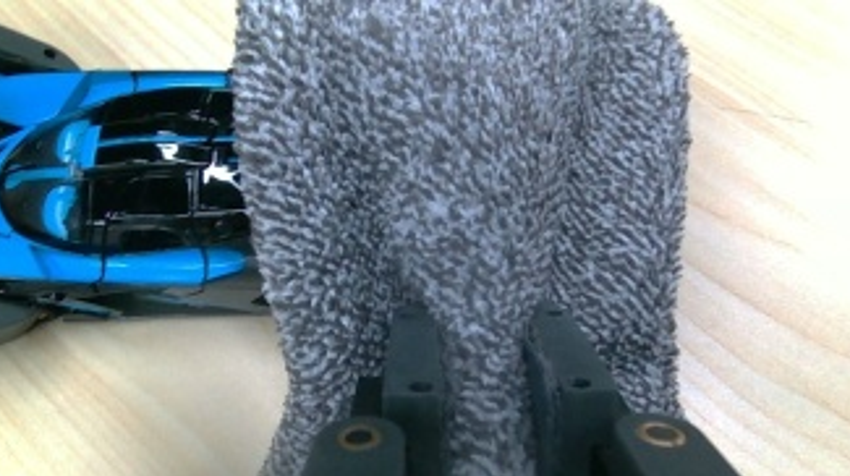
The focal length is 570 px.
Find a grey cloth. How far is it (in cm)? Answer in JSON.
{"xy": [464, 168], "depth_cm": 9.1}
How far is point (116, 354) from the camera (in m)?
0.153
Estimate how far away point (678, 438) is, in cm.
6.9
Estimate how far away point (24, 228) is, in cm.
13.9
